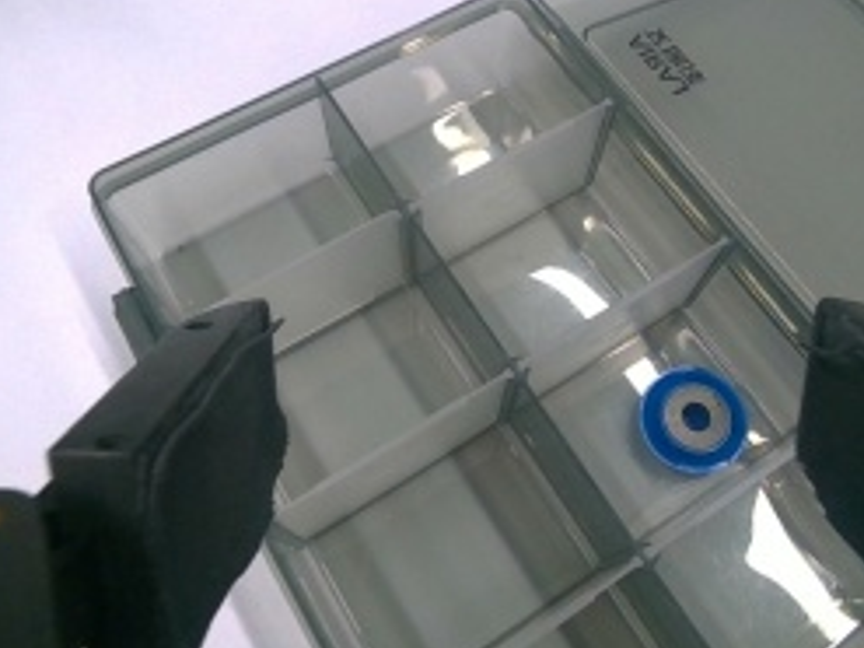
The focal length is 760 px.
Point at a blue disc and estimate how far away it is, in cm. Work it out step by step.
Position in the image: (690, 411)
Edges: (641, 422), (746, 422)
Size in pixels = 746 - 641 = 105 px
Physical size ~ 2.8 cm
Distance from the camera = focal length * physical size / size in pixels = 760 * 2.8 / 105 = 20.3 cm
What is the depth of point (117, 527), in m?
0.064
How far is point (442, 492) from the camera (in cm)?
19.9
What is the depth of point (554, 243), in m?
0.228
